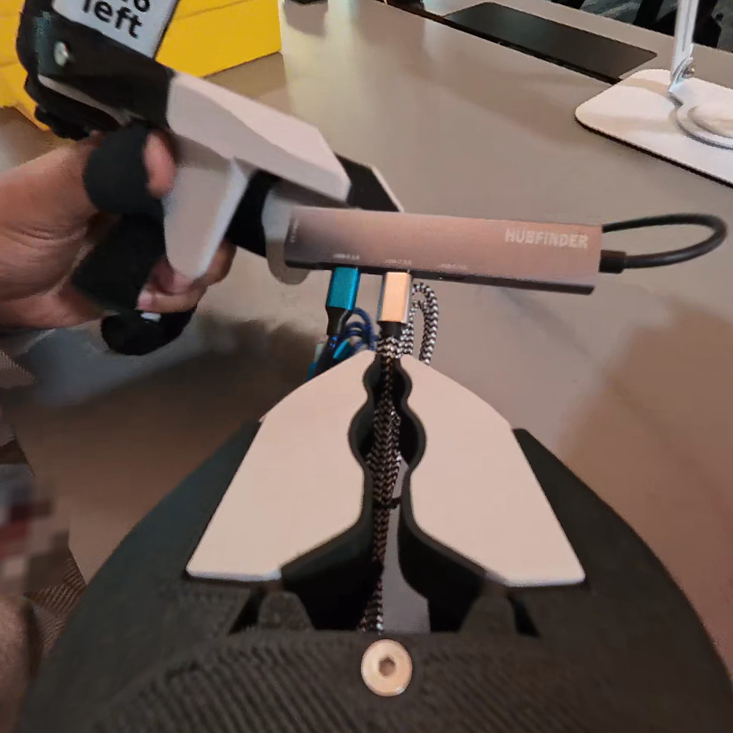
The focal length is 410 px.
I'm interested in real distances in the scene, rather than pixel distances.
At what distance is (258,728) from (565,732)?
3.4 cm

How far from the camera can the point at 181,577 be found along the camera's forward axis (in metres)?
0.064

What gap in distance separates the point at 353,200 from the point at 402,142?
0.251 meters

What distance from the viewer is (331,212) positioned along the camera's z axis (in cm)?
14.8

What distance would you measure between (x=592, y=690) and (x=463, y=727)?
16 mm

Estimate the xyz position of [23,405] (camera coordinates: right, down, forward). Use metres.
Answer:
(-0.174, 0.021, 0.221)

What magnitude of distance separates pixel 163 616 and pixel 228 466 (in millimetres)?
30

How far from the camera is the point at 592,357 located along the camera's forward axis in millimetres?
225

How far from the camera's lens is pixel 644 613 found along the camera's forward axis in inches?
2.24

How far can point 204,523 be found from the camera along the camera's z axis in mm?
73

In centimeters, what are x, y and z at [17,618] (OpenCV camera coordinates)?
(-16.6, 12.1, 20.2)

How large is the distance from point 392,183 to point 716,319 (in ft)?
0.790

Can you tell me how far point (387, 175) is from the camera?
1.110ft

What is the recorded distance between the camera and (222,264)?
19.8 centimetres

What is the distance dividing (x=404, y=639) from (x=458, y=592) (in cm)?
2.0

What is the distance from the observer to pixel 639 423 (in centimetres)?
19.9

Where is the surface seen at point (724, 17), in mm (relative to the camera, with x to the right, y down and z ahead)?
(1645, -1592, 1867)

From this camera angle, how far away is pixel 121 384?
227mm
